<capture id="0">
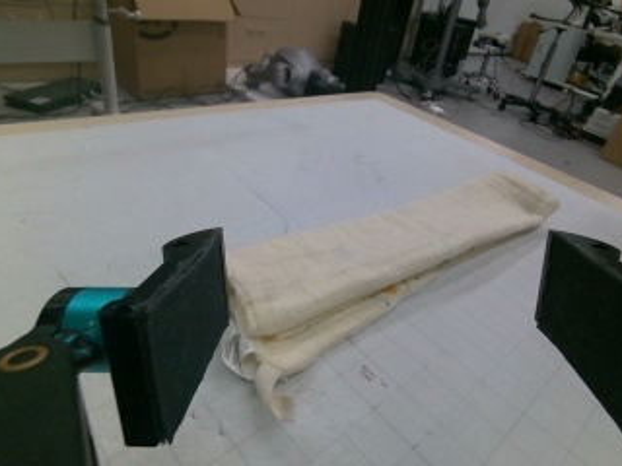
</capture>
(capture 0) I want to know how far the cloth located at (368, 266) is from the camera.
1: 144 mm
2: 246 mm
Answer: 2
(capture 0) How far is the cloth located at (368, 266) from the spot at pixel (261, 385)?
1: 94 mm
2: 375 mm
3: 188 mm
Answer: 1
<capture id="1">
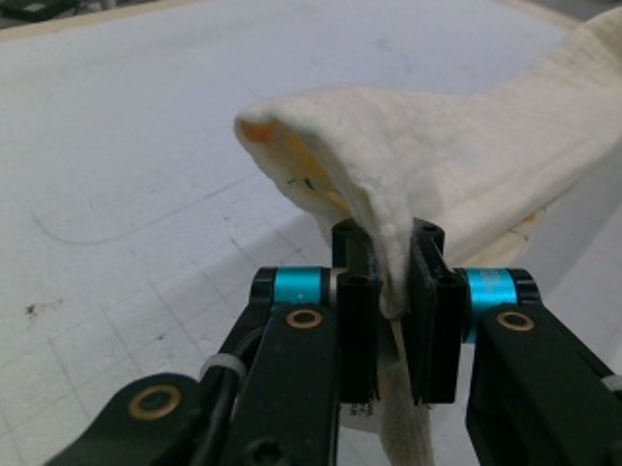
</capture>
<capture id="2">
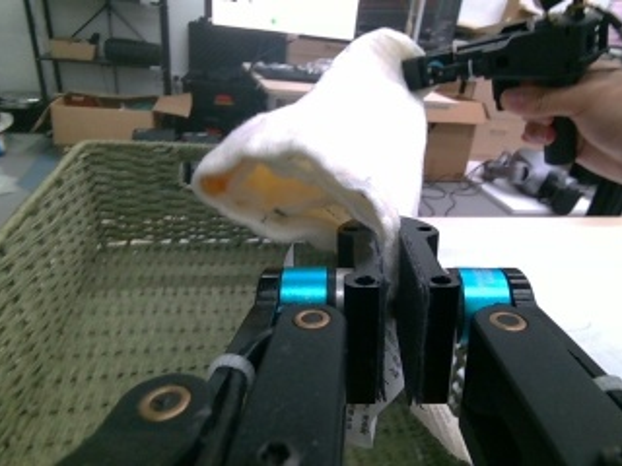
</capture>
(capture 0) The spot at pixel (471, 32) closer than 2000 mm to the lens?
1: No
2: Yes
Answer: 1
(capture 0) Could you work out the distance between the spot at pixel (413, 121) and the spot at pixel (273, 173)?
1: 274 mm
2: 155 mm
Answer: 1
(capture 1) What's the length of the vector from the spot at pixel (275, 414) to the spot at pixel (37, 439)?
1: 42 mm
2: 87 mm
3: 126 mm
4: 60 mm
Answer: 3
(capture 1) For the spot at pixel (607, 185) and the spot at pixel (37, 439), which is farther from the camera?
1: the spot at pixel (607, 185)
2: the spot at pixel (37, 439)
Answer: 1
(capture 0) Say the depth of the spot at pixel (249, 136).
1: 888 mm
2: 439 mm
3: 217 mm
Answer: 2
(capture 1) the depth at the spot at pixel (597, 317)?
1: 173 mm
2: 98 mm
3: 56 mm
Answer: 1
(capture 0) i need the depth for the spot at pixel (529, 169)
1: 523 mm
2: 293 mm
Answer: 1
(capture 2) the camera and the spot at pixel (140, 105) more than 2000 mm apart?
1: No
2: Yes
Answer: 2
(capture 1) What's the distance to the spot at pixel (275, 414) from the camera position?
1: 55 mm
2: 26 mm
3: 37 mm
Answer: 1
